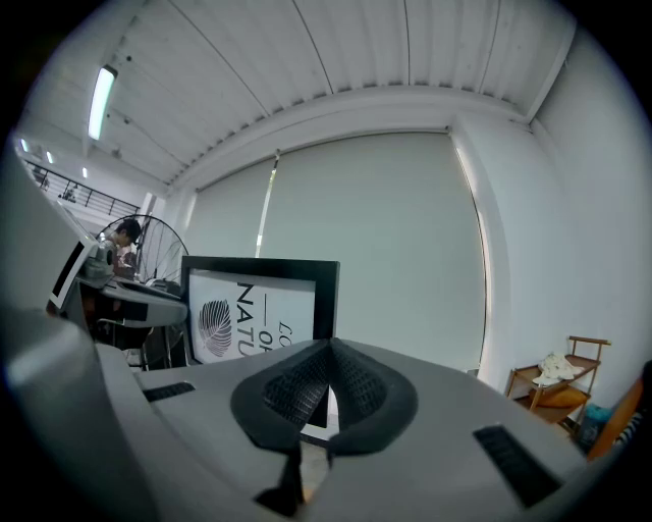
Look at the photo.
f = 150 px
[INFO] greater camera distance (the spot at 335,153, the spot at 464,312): The spot at 335,153
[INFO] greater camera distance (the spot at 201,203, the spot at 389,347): The spot at 201,203
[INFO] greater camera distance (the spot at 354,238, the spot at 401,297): The spot at 354,238
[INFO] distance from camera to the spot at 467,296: 36.0 inches
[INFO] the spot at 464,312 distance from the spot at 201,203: 148.0 inches
